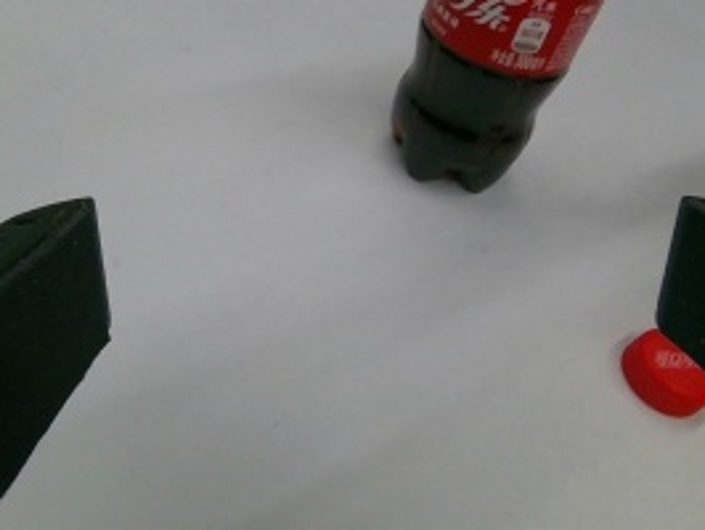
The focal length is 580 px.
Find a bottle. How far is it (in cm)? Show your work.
Location: (486, 67)
Edges: (426, 6), (574, 56)
Size in pixels = √((574 − 426)² + (56 − 6)²) = 156 px
Physical size ≈ 5.8 cm
Distance from the camera = focal length × physical size / size in pixels = 580 × 5.8 / 156 = 21.6 cm
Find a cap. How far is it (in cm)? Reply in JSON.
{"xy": [669, 374], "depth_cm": 19.9}
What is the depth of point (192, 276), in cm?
20.4
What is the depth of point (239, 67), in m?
0.294
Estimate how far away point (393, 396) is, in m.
0.188
